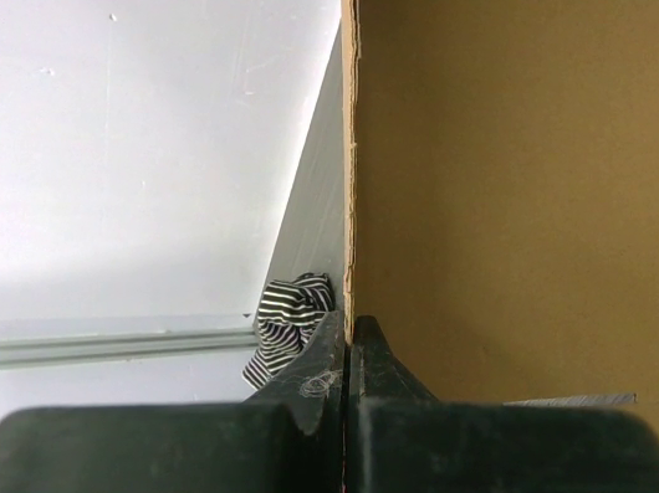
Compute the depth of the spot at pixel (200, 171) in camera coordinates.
25.7 in
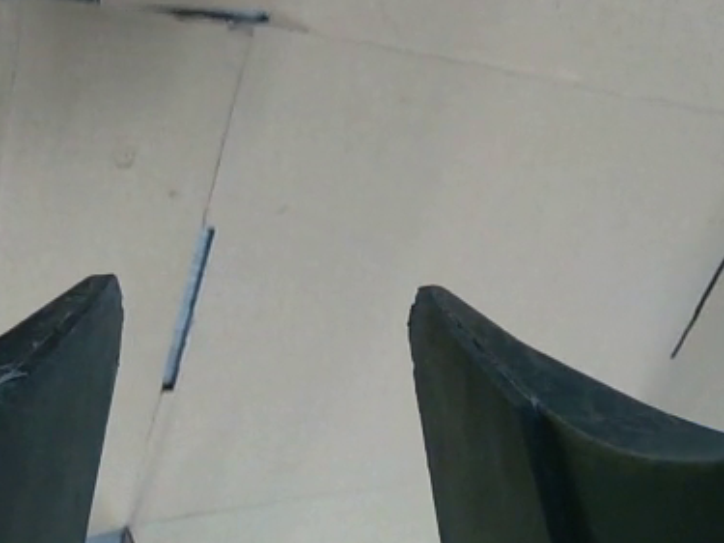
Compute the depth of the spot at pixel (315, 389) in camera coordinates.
10.9 in
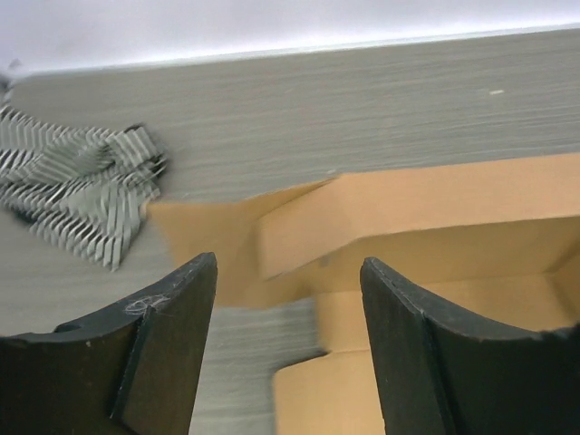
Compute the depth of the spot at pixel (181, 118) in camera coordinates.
19.4 in
